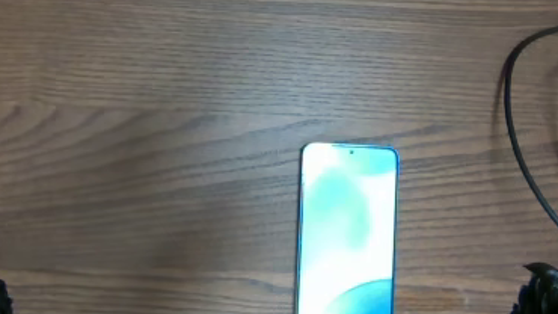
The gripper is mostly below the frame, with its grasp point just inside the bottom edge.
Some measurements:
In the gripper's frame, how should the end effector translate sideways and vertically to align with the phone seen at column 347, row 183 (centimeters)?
right by 7.4 centimeters and down by 12.7 centimeters
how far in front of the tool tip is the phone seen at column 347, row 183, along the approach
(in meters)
0.249 meters
